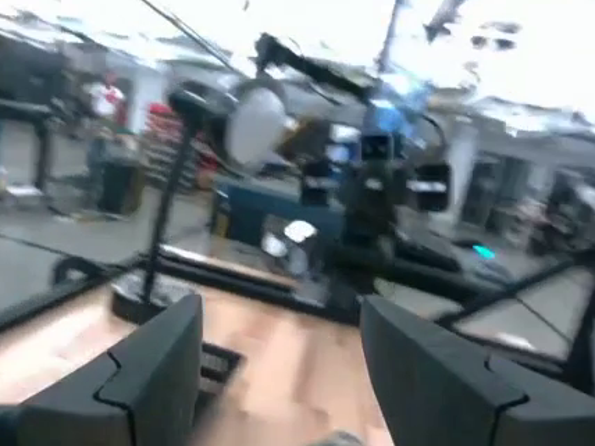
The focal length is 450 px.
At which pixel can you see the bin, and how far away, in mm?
[214, 360], 414 mm

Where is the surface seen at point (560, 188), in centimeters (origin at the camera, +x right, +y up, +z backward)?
(178.5, 23.4, -330.7)

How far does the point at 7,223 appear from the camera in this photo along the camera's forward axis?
268.3 centimetres

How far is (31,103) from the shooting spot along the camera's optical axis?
11.052ft

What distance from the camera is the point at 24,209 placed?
9.737 ft

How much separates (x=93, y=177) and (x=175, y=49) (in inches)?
46.63

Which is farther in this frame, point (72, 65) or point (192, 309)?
point (72, 65)

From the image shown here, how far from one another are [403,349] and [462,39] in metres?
3.376

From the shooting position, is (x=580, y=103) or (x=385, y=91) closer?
(x=385, y=91)

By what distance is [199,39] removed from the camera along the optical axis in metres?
3.215

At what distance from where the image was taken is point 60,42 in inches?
129.35

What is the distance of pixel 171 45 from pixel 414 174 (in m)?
3.094

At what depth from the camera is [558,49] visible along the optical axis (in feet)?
10.114

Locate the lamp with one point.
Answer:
[257, 125]

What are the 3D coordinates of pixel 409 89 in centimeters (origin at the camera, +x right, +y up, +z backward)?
(14.8, 17.9, -63.3)

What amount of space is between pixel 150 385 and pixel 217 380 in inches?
13.78

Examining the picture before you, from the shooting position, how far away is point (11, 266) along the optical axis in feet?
7.068

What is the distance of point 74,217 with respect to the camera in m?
3.044

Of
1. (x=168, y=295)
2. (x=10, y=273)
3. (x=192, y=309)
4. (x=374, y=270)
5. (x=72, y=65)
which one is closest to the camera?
(x=192, y=309)
